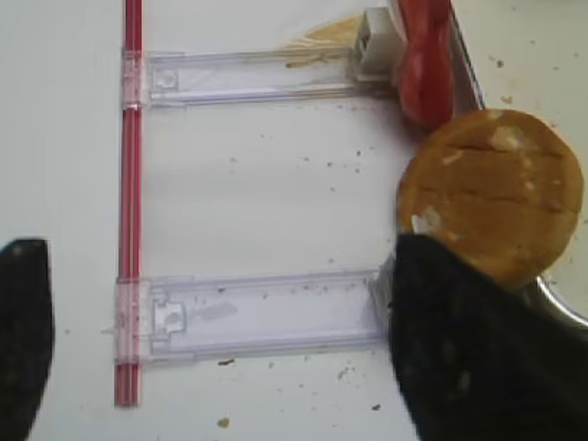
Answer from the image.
> how far forward must the claw go to be level with the tray at x=552, y=48
(a) 46.2 centimeters
(b) 29.7 centimeters
b
> Is the tray at x=552, y=48 left or right of the robot hand?
(a) right
(b) left
a
